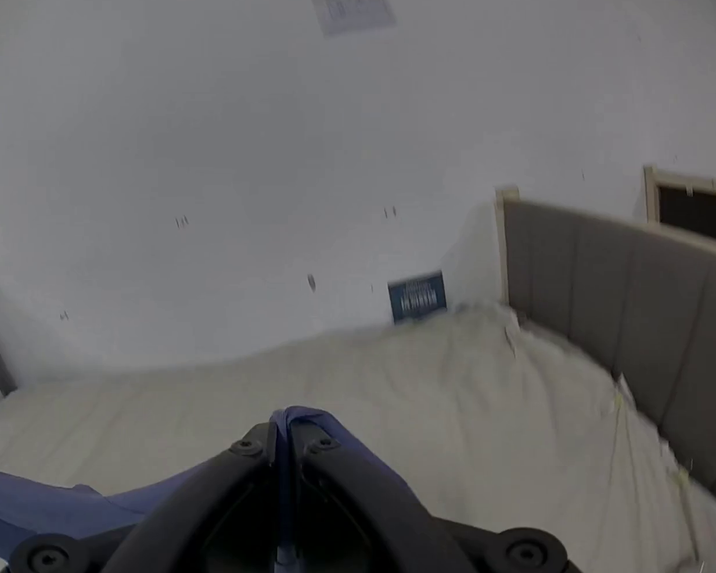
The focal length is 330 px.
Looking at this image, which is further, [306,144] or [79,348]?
[79,348]

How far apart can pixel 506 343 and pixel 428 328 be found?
248 mm

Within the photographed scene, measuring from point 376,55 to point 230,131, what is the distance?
0.479 m

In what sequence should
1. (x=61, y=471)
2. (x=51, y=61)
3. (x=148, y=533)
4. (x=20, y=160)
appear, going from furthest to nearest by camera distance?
1. (x=20, y=160)
2. (x=51, y=61)
3. (x=61, y=471)
4. (x=148, y=533)

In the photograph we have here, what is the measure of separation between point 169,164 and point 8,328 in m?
1.154

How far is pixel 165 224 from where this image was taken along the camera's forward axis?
2.864 feet

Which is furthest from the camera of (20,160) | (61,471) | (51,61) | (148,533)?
(20,160)

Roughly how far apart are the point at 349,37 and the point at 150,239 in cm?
86.7

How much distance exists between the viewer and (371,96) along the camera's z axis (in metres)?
0.845

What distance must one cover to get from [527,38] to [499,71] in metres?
0.205

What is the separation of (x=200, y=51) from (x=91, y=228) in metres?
0.681

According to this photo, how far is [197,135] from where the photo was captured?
808 millimetres

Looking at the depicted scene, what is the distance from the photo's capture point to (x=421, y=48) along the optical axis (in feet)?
2.670

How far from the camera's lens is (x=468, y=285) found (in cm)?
105.0

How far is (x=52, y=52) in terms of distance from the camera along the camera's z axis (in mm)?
601

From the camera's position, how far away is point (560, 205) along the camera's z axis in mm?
1010

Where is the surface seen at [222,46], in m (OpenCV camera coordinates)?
(-0.359, -0.707, 0.735)

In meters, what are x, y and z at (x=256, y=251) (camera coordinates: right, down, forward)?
(-0.298, -0.105, 0.937)

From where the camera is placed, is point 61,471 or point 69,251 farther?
point 69,251

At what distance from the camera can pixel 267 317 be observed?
3.293 ft

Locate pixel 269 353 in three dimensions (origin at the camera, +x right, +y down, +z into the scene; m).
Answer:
(-0.266, 0.206, 0.973)

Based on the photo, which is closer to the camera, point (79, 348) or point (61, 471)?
point (61, 471)

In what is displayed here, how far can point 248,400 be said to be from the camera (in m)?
0.736
